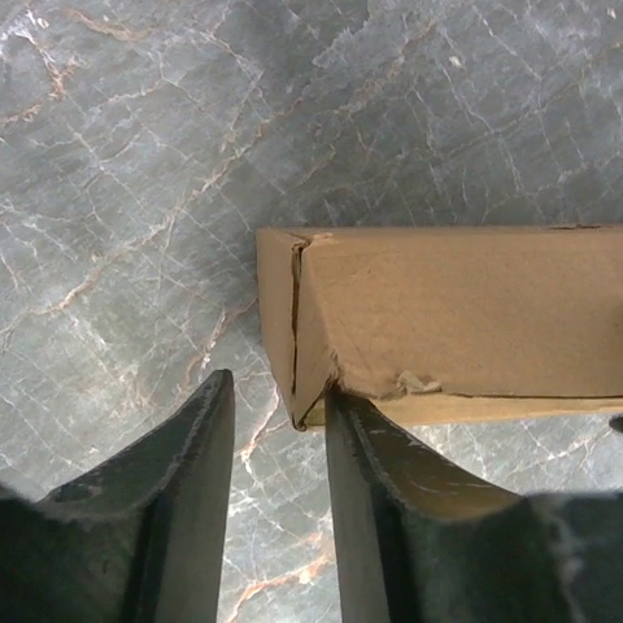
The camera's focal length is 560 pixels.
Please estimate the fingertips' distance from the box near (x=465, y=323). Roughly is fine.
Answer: About 5 cm from the box.
